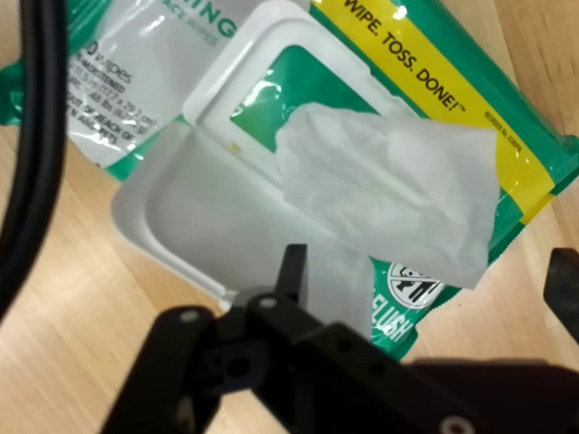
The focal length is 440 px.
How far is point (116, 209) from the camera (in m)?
0.14
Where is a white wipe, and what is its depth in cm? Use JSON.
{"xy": [389, 176], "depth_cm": 16.4}
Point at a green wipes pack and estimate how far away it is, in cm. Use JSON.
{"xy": [148, 44], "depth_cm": 16.4}
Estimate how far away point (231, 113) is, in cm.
17.9
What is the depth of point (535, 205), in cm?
22.4
